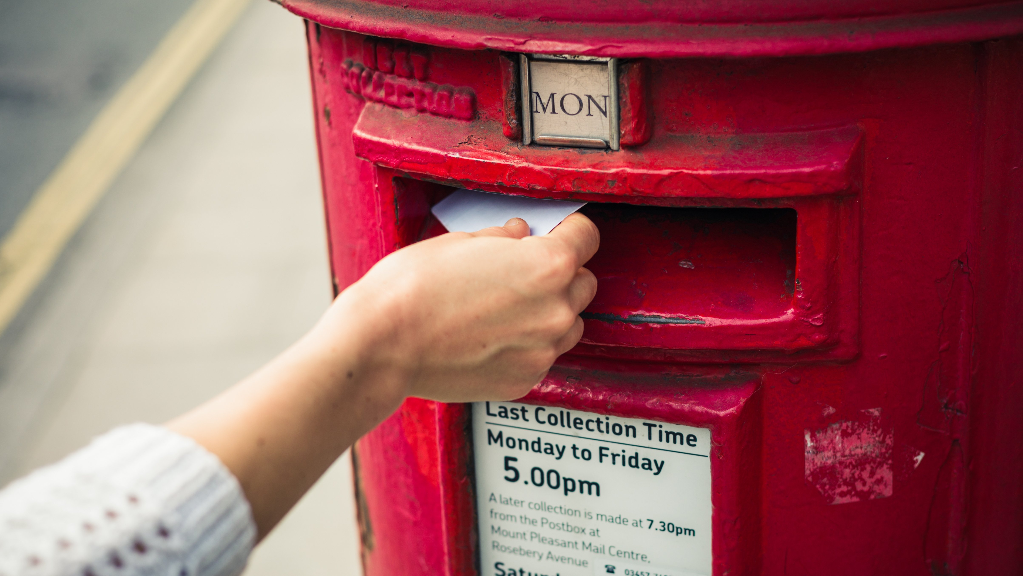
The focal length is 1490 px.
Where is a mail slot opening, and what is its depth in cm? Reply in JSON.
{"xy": [693, 264], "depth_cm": 94.3}
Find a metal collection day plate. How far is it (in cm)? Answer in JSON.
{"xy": [570, 101], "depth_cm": 85.9}
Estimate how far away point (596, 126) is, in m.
0.860
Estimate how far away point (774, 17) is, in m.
0.817
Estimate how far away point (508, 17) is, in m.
0.855
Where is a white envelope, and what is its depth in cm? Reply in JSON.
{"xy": [500, 211], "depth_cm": 93.4}
